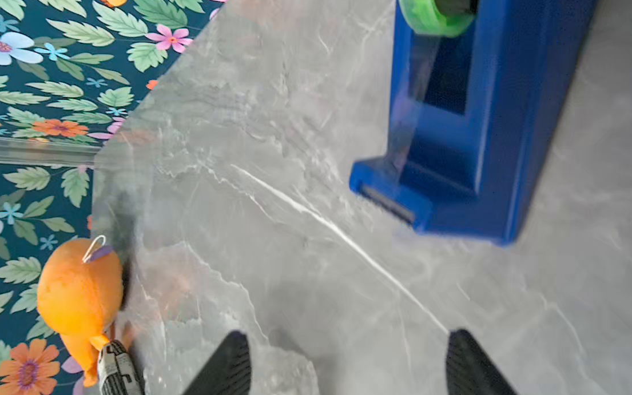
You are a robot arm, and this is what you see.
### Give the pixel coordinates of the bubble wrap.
Not in frame.

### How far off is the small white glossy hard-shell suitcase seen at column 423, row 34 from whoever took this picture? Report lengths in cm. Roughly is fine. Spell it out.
Small white glossy hard-shell suitcase not found.

### Give the pixel coordinates of the blue tape dispenser.
column 512, row 35

